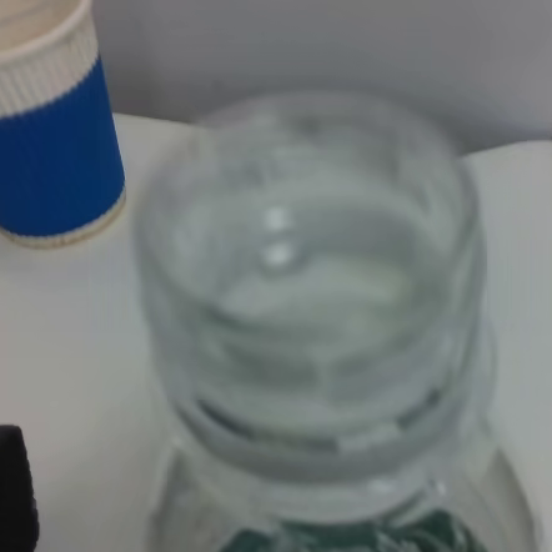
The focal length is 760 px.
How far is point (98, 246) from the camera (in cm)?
34.2
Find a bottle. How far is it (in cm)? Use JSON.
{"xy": [311, 252], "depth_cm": 33.3}
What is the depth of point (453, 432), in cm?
26.9
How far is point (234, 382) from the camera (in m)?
0.283
